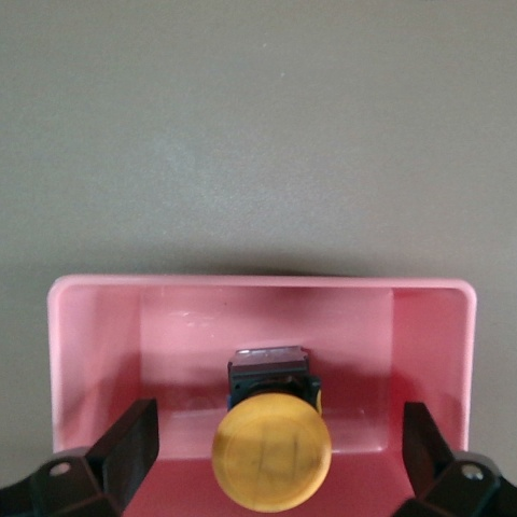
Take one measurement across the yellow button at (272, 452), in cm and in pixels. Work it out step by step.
Physical size ~ 3.7 cm
Edge pixels: (213, 447), (329, 457)
Size in pixels = sqrt((329 - 213)**2 + (457 - 447)**2) = 116 px
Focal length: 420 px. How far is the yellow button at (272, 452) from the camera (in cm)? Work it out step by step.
Distance = focal length * physical size / size in pixels = 420 * 3.7 / 116 = 13.4 cm
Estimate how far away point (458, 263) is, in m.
0.220
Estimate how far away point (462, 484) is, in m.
0.100
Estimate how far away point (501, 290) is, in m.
0.224
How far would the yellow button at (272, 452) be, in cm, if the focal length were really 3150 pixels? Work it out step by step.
Distance = focal length * physical size / size in pixels = 3150 * 3.7 / 116 = 100.5 cm
